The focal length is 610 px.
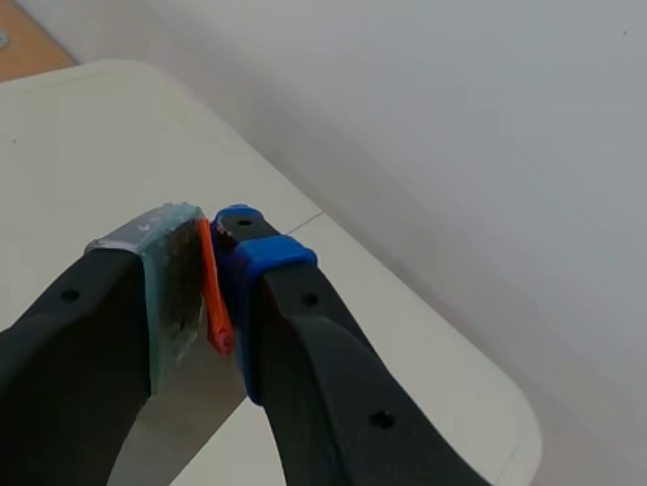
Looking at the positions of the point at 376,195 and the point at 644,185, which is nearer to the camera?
the point at 644,185

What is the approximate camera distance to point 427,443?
65mm

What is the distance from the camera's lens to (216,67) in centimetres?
77.5

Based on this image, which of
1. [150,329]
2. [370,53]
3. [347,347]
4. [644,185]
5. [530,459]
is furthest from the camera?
[370,53]

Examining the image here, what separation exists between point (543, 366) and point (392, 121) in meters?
0.323

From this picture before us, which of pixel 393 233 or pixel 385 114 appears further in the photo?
pixel 393 233

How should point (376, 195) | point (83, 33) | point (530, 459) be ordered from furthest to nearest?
point (83, 33)
point (376, 195)
point (530, 459)

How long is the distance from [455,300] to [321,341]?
0.670m

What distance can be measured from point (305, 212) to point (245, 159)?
8.2 centimetres

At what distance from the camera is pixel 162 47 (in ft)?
2.665

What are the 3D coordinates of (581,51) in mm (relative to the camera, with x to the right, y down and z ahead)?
(227, -169, 545)

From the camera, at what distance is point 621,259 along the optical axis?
606 millimetres

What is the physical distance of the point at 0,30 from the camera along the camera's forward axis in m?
0.904

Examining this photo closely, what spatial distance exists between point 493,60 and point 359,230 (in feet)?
0.871

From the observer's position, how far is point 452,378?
0.532 m

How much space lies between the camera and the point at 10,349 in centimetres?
7.2

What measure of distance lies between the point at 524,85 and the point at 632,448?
1.348ft

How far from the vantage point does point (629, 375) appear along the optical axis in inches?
25.74

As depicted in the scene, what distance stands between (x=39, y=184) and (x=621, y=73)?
1.652 feet

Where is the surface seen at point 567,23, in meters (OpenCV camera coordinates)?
(0.214, -0.193, 0.541)

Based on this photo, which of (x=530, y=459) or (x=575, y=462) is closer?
(x=530, y=459)

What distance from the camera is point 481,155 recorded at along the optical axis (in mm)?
636

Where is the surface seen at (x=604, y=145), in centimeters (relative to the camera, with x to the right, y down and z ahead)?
(25.5, -8.9, 56.9)
